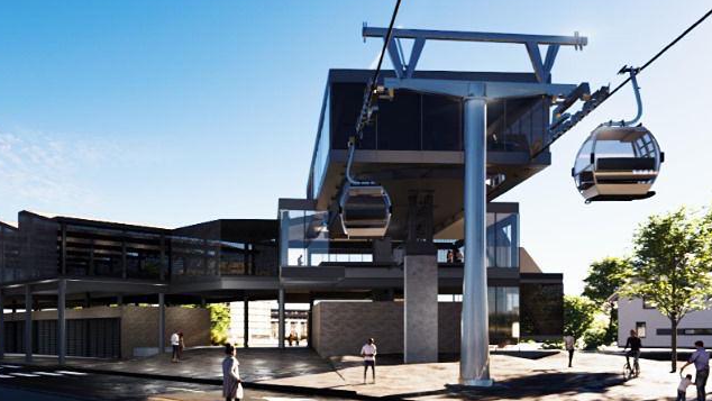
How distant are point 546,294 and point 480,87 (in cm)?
4449

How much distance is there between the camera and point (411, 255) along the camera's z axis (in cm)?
3710

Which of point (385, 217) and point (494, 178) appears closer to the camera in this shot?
point (385, 217)

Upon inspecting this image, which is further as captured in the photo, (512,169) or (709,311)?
(709,311)

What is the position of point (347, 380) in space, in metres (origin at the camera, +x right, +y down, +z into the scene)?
(-0.30, 6.37, 28.96)

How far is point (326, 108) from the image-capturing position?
3674 cm

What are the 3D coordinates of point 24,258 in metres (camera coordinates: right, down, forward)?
(-20.60, 3.63, 49.64)

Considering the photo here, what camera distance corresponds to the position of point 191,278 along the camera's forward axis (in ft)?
166

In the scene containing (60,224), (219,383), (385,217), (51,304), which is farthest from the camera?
(51,304)

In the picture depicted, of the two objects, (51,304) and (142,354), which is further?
(51,304)

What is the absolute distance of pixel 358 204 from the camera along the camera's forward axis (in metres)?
20.4

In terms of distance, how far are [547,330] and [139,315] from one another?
3379cm

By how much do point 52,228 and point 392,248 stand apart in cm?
2108

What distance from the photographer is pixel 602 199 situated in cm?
1573

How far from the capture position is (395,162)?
113 feet

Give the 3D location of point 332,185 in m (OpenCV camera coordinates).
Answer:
(-1.13, -0.71, 39.64)

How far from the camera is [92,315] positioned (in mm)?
51737

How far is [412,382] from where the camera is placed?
1095 inches

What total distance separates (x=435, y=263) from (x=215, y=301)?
3367cm

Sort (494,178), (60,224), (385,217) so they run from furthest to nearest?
1. (60,224)
2. (494,178)
3. (385,217)

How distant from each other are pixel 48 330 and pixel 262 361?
25.2 metres

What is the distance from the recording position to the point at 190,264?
50.9 m

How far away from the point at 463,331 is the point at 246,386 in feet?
27.6
